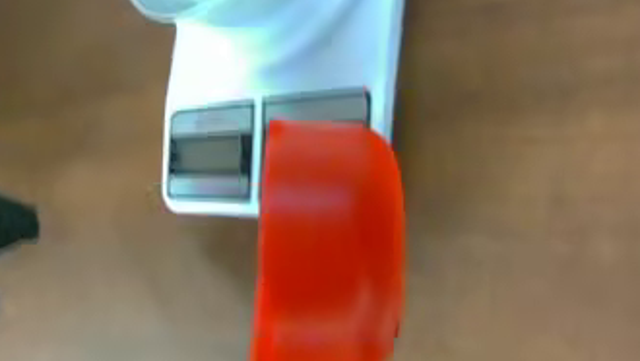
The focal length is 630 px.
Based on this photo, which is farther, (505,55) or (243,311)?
(243,311)

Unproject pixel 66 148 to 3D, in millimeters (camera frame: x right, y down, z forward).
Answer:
(-202, -25, 485)

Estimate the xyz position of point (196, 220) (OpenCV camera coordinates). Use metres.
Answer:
(-0.078, 0.025, 0.389)

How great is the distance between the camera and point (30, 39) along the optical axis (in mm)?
552

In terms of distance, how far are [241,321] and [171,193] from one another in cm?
9.1

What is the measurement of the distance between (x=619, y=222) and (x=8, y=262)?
1.481 ft

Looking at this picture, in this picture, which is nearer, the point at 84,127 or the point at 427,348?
the point at 427,348

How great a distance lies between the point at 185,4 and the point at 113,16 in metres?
0.16

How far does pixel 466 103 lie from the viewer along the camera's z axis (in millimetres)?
305

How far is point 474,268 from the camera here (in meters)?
0.29

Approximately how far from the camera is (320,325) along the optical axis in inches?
3.84

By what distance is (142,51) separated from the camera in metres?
0.45

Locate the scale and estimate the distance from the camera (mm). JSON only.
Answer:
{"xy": [319, 26], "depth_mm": 320}

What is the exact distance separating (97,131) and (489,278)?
31.4cm

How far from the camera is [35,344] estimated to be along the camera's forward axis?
1.506 ft

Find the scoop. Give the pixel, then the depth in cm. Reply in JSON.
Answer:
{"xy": [328, 251], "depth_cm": 9.7}

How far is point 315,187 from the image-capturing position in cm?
10.0

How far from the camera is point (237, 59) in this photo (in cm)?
35.7

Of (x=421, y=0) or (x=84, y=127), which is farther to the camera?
(x=84, y=127)
